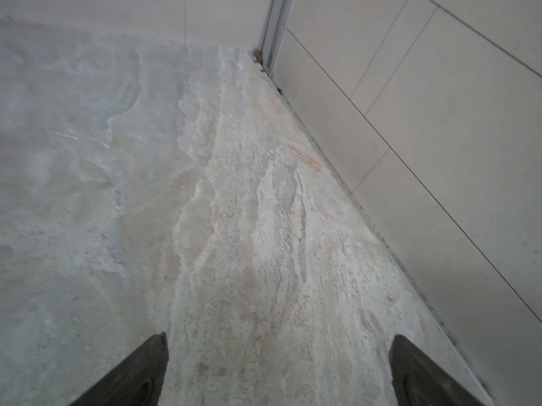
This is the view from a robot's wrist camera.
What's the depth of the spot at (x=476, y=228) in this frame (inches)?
Depth: 9 inches.
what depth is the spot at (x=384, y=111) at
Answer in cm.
Roughly 31 centimeters from the viewpoint.
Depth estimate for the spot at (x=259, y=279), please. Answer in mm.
Close to 197 millimeters.
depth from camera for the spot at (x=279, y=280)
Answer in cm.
Maybe 20 centimeters.
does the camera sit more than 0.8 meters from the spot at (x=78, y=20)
no
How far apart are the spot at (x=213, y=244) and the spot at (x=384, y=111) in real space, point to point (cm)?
~27 centimeters
